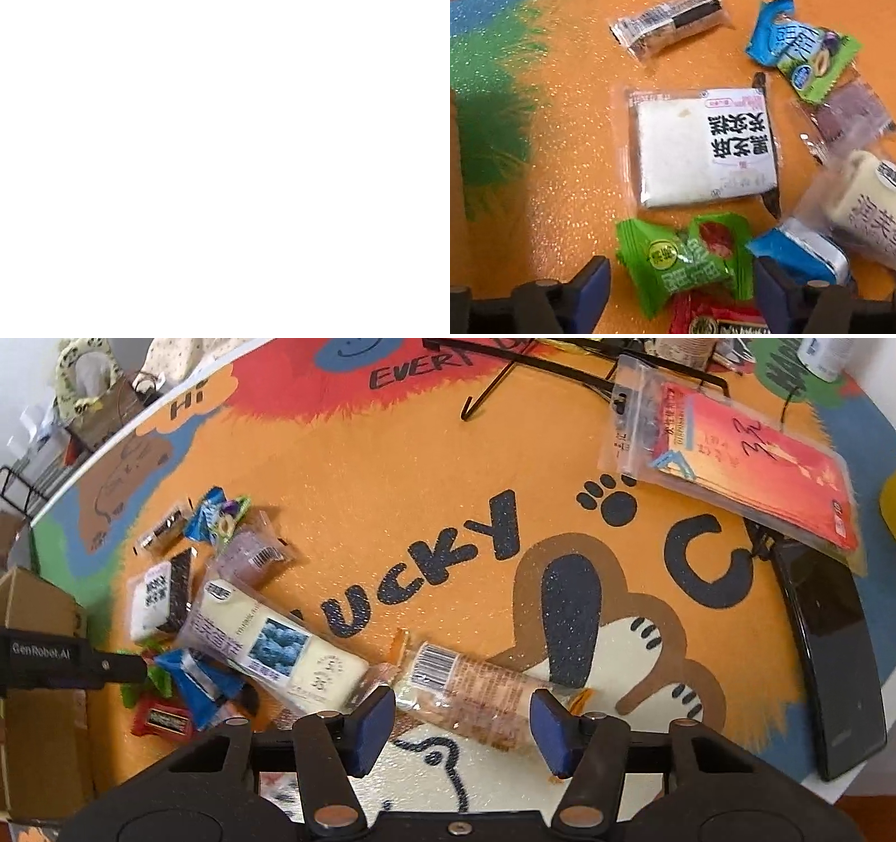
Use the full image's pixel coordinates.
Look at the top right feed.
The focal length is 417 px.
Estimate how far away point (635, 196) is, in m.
0.203
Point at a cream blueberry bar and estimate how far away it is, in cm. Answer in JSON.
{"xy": [893, 220], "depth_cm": 18.0}
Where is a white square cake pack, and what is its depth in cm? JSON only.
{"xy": [703, 148], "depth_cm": 18.6}
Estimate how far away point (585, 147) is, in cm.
20.5
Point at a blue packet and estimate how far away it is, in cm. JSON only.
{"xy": [805, 253], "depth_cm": 18.2}
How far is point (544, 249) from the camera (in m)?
0.192
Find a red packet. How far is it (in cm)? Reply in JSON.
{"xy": [726, 331], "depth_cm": 18.0}
